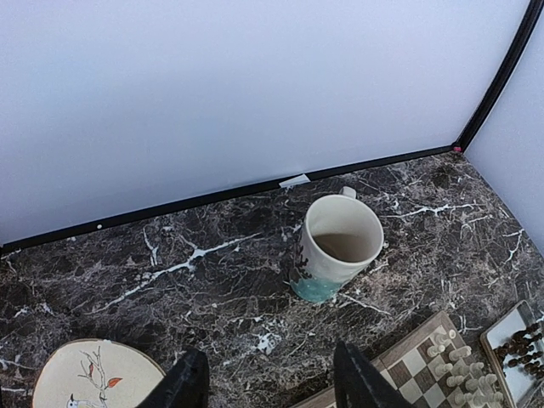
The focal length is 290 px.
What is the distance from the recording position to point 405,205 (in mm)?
537

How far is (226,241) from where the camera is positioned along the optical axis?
0.44 m

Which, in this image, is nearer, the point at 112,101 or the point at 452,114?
the point at 112,101

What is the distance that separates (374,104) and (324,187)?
0.18 metres

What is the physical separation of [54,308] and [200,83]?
1.242ft

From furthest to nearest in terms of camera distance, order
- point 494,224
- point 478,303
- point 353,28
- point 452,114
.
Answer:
point 452,114, point 494,224, point 478,303, point 353,28

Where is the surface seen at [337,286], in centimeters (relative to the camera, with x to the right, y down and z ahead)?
(8.7, 9.8, 33.6)

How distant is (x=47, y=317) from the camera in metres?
0.32

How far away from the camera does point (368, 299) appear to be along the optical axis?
40.5 centimetres

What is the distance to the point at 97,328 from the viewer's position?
12.86 inches

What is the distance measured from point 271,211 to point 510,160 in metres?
0.70

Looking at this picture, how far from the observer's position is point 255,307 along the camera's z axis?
382 millimetres

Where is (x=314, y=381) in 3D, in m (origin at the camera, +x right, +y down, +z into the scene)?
(0.064, 0.225, 0.324)

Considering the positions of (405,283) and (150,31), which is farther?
(405,283)

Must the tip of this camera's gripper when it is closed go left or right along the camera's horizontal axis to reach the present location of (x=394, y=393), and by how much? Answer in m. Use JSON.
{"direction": "right", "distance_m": 0.031}

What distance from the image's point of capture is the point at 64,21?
21.6 centimetres

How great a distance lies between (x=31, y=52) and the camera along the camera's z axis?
0.22 meters

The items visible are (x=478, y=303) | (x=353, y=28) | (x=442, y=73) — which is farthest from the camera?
(x=442, y=73)

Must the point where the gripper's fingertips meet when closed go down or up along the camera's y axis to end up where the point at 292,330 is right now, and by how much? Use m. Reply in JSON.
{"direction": "down", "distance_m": 0.114}

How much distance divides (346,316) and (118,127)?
1.343 ft

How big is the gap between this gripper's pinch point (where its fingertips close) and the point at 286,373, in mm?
286

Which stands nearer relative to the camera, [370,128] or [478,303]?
[478,303]

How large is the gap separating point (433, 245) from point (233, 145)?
1.324 feet

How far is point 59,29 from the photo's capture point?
8.62 inches

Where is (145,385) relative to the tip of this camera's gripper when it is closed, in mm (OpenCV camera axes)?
(-145, 161, 191)

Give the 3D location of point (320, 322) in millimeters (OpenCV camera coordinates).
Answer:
(76, 162, 376)

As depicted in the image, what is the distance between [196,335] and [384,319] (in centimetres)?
26.9
